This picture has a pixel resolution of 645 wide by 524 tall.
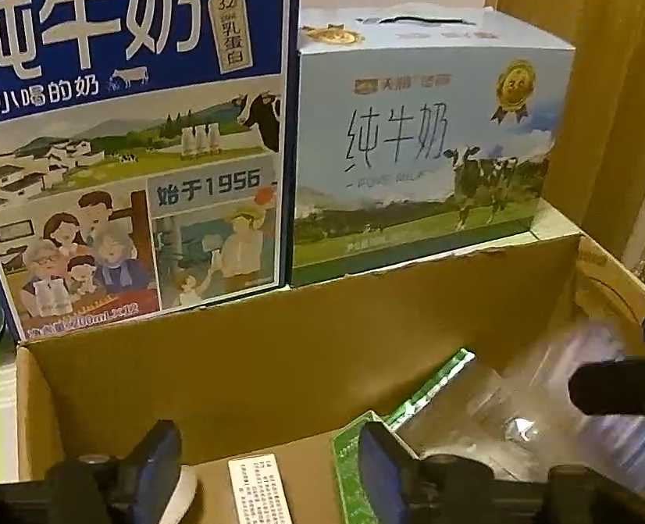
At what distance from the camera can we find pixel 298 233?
453 mm

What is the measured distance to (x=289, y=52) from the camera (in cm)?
36.4

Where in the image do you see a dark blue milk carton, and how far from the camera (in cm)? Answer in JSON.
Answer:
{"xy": [121, 144], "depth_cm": 34.8}

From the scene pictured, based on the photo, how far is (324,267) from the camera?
1.596 ft

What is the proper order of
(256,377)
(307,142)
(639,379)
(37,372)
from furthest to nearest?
(307,142) > (256,377) > (37,372) > (639,379)

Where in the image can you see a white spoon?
[179, 500]

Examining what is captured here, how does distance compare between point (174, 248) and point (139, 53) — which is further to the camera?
point (174, 248)

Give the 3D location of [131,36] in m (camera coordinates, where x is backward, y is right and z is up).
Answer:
(-0.310, -0.109, 0.134)

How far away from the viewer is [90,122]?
32.9 centimetres

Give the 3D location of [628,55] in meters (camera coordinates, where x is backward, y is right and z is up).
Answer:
(-0.744, 0.459, 0.310)

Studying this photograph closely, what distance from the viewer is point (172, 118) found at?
35.4 centimetres

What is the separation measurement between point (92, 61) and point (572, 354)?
0.357 meters

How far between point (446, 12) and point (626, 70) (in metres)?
0.439

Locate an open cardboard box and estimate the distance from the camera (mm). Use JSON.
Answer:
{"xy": [277, 355], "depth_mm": 305}

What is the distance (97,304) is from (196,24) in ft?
0.696

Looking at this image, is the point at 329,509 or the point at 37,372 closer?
the point at 37,372

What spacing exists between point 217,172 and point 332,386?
165 mm

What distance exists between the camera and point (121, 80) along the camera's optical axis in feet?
1.059

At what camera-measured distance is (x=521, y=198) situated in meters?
0.549

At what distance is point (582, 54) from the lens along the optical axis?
2.258 ft
